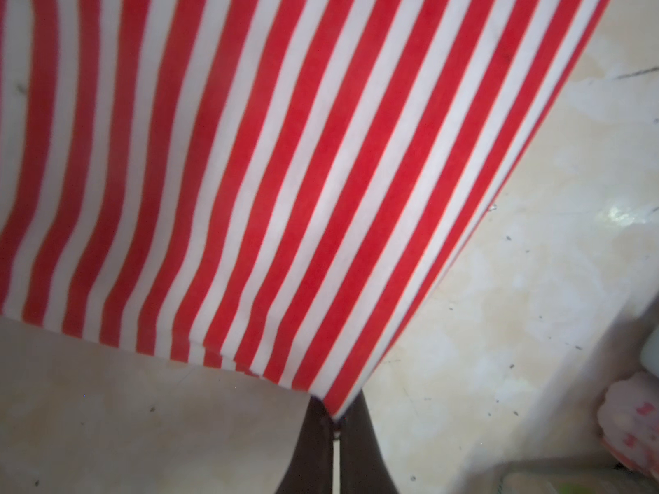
The actual distance between pixel (559, 82) and pixel (589, 104) is close to 0.021 m.
Pixel (48, 235) appears at a camera distance of 0.073 m.
Measured from the camera, pixel (497, 21) is 0.066 m away.
In this image, the depth of pixel (566, 265) is roughly 0.099 m.
The distance between the camera and pixel (196, 413) comes out to 0.101 m.
